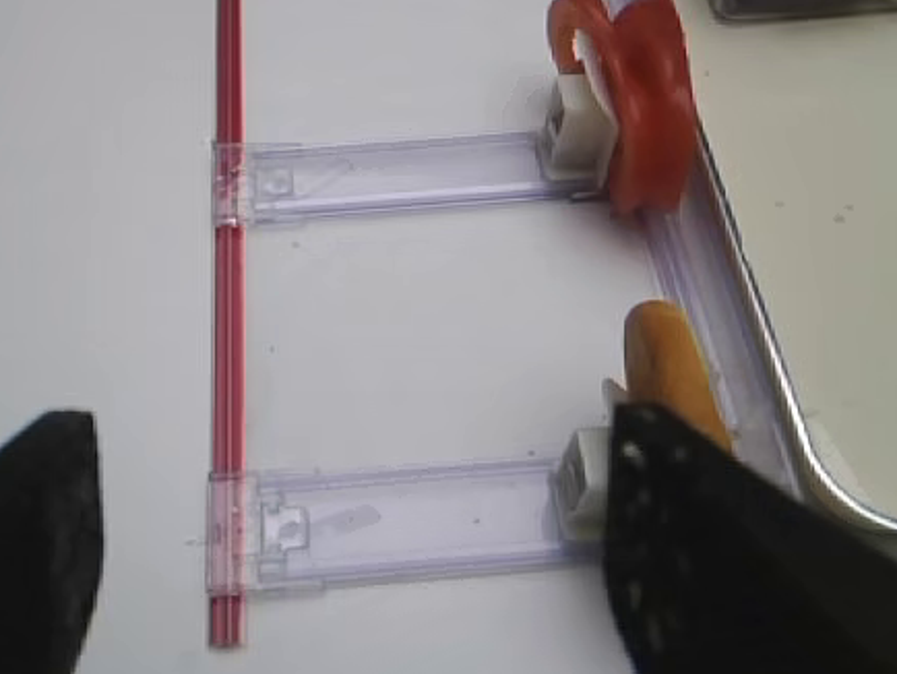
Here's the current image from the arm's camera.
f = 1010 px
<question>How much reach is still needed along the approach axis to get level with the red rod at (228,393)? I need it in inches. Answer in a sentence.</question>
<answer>The remaining forward travel before the fingers are even with the red rod at (228,393) is 8.3 inches.</answer>
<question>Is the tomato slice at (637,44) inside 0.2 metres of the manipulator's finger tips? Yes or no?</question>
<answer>no</answer>
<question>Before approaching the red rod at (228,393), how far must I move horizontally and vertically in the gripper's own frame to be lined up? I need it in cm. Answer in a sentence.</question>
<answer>The sideways and vertical offset from the gripper's axis to the red rod at (228,393) is 4.1 centimetres to the left and 11.0 centimetres down.</answer>
